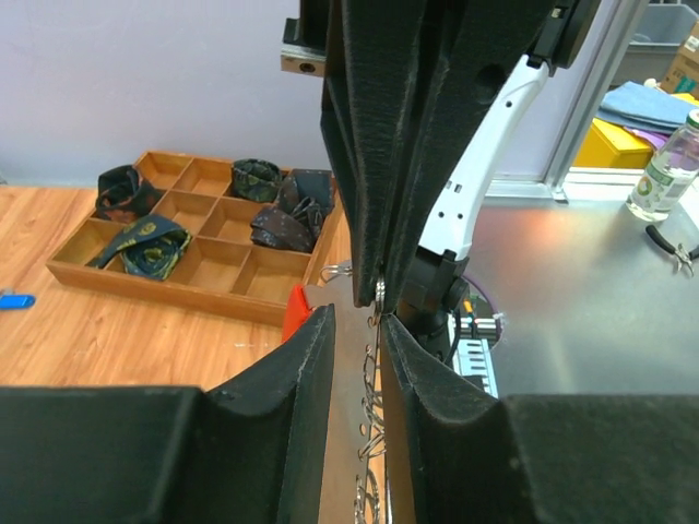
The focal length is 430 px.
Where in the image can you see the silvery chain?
(371, 426)

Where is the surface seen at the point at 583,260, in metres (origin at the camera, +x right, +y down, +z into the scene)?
(0.340, -0.008, 0.633)

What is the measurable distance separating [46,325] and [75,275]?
72mm

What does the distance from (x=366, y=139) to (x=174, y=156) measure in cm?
68.4

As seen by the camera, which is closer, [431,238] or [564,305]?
[431,238]

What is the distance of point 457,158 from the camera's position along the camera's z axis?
0.396 ft

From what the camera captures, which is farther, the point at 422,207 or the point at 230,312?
the point at 230,312

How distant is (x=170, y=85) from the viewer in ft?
2.108

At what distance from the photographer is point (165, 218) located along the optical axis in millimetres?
570

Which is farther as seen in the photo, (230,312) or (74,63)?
(74,63)

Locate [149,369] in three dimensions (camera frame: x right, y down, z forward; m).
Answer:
(-0.248, 0.124, 0.507)

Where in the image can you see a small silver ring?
(379, 293)

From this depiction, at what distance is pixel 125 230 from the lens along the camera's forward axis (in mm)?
577

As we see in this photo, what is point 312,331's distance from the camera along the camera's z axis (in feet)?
0.384

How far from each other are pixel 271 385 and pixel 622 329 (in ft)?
1.972

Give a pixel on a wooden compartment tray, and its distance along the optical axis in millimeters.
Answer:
(163, 286), 532 millimeters

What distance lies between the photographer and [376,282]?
14.2 cm

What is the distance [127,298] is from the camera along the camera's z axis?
573 millimetres

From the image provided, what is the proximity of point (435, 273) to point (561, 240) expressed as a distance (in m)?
0.334

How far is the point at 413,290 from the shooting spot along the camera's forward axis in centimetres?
44.4
